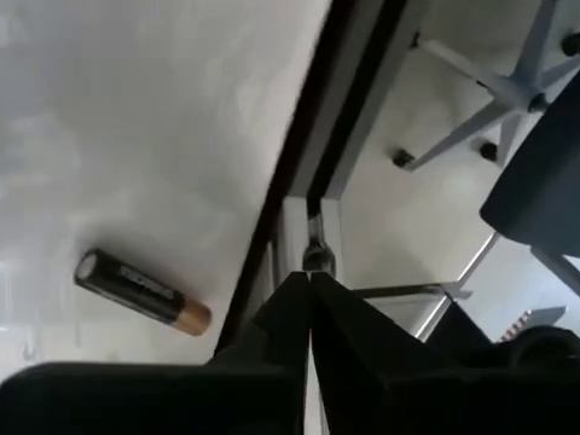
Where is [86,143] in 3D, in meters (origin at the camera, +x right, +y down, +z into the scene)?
(-0.046, -0.017, 0.084)

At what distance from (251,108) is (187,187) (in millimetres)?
27

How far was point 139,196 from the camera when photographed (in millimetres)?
97

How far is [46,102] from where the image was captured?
0.076m

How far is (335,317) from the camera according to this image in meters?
0.077

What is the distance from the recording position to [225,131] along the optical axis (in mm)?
96

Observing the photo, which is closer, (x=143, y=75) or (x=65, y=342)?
(x=143, y=75)

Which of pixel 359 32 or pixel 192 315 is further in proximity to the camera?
pixel 192 315

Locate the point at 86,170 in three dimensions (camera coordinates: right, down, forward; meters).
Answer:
(-0.048, -0.011, 0.088)

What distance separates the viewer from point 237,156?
0.102 m

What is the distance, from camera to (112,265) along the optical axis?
0.104m

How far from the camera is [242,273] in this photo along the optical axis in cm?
13.4

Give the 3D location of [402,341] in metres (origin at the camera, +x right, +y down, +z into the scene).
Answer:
(0.019, 0.021, 0.067)

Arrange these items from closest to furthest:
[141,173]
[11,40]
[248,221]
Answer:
[11,40], [141,173], [248,221]

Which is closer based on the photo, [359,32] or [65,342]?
[359,32]

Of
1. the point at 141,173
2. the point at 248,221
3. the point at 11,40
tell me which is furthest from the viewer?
the point at 248,221

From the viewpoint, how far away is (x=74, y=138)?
8.2cm

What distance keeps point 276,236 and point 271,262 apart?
0.033 feet

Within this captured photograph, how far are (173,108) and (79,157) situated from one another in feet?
0.080

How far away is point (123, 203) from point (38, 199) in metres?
0.019

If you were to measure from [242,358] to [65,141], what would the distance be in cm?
6.1

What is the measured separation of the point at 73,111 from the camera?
0.079m

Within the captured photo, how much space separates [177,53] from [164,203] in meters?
0.039
